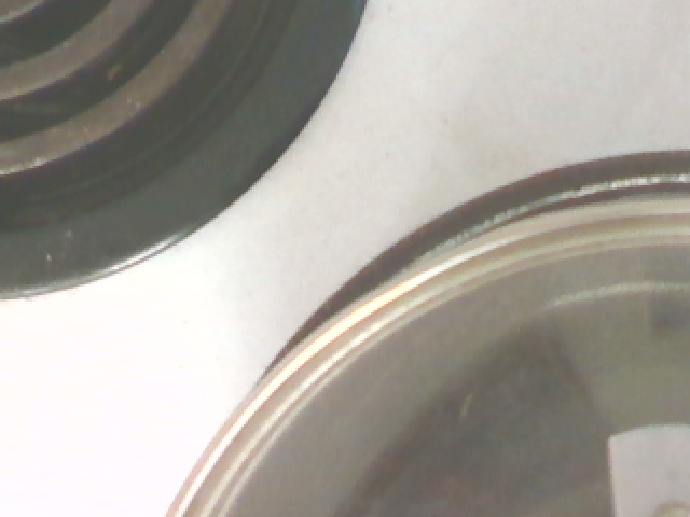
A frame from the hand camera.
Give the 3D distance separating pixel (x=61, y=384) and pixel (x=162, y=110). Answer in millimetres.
~66 mm
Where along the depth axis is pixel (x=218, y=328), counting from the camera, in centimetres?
~29.9 cm
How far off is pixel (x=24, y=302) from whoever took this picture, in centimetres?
~30.5 cm
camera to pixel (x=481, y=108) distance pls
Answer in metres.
~0.298 m
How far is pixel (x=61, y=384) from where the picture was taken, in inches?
~11.9 in
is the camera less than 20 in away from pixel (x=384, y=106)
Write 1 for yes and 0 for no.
1
